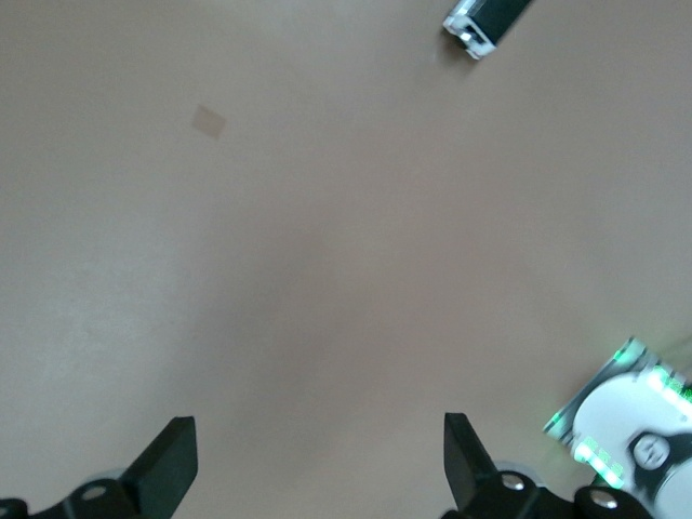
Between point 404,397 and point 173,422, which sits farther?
point 404,397

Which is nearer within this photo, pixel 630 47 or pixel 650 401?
pixel 630 47

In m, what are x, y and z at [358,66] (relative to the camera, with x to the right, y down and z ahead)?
(0.010, -0.208, 0.439)

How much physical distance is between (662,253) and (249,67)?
0.596 metres

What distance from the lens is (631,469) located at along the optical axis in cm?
55.4

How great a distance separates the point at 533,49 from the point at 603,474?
1.918 feet

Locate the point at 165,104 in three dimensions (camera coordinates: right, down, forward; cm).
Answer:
(-18.5, -16.2, 42.1)

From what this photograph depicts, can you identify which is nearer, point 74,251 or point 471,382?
point 74,251

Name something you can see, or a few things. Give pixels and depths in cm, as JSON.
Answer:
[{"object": "white jeep toy", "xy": [487, 22], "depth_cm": 41.0}]

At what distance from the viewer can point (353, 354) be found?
55.7cm

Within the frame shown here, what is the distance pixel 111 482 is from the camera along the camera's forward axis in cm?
10.8

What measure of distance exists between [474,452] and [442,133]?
0.417 m

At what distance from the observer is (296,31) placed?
418mm

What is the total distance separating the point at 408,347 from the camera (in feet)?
1.863

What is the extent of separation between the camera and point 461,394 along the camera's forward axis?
24.04 inches

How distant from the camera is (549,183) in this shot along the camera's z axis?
52.0 cm

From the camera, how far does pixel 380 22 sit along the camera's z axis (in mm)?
428

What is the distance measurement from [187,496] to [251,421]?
0.156 meters
